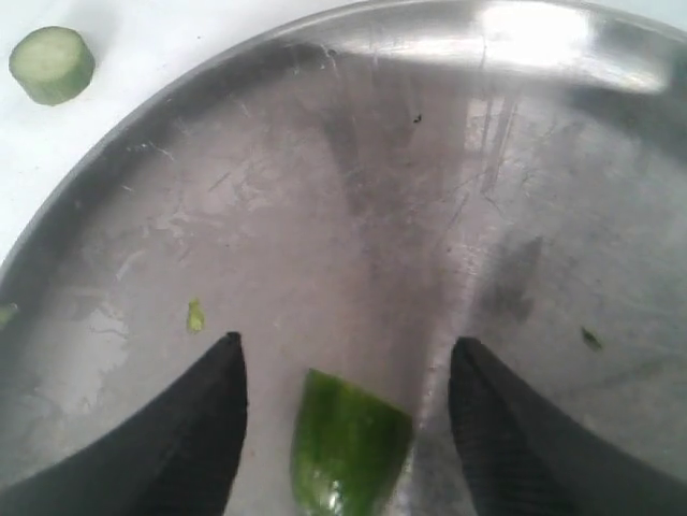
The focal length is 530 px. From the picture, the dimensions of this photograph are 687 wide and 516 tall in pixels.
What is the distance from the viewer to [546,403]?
88 millimetres

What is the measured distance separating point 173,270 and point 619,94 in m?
0.145

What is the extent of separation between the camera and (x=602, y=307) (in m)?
0.137

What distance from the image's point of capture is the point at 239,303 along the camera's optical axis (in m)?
0.157

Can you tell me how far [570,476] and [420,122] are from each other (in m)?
0.122

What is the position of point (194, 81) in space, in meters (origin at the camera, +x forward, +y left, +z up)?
(0.178, 0.049, 0.051)

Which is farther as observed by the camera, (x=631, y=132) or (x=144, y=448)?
(x=631, y=132)

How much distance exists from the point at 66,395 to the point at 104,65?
0.394ft

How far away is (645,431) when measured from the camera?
0.406ft

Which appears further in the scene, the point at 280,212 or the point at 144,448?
the point at 280,212

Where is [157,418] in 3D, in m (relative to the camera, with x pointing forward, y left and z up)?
(0.082, 0.028, -0.028)

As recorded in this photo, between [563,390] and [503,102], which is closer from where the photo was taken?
[563,390]

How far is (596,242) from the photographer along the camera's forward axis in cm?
14.4

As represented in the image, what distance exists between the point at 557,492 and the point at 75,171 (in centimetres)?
16.6

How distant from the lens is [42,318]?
6.55 inches

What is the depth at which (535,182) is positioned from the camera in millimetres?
154

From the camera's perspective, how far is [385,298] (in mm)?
149
